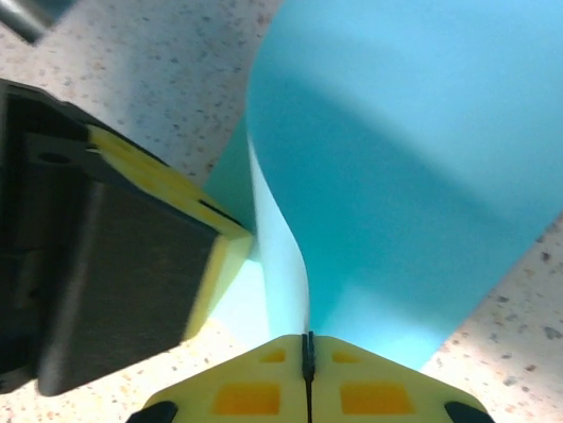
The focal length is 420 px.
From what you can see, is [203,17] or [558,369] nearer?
[558,369]

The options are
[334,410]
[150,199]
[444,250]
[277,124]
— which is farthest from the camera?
[277,124]

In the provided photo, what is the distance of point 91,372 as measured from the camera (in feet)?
0.359

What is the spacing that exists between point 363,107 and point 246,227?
0.060 meters

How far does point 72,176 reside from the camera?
91 millimetres

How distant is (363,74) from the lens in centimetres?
13.2

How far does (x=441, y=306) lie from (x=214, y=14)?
13.2cm

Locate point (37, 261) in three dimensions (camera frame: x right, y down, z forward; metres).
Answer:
(-0.054, 0.011, 0.094)

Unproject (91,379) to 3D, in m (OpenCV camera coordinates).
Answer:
(-0.049, 0.044, 0.111)

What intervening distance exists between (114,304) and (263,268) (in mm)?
60

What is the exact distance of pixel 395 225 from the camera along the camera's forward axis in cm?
12.9

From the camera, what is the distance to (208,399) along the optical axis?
0.212 ft

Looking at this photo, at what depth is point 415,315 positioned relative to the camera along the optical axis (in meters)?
0.127

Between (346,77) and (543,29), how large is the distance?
0.187 ft

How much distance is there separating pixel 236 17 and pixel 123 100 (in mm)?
63

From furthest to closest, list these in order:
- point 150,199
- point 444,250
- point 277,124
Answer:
point 277,124 > point 444,250 > point 150,199

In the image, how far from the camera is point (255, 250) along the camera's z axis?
0.504ft

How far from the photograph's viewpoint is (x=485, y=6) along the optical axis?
114 mm

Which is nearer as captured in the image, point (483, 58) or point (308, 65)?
point (483, 58)

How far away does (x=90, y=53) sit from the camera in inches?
7.43

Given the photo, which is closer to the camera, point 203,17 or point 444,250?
point 444,250

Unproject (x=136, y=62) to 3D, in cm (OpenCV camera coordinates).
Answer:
(-6.1, -6.3, 17.7)
